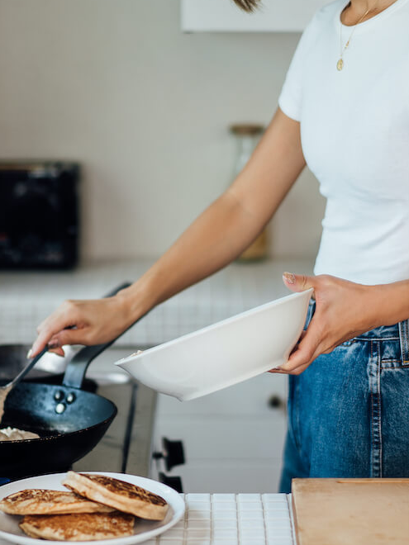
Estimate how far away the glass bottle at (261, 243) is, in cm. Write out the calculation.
Opposite edges: (247, 122), (253, 262)
True span: about 35.0 cm
Span in the image = sqrt((253 - 247)^2 + (262 - 122)^2) = 140 px
Focal length: about 1020 px
Depth = focal length * true span / span in the image = 1020 * 35.0 / 140 = 255.0 cm
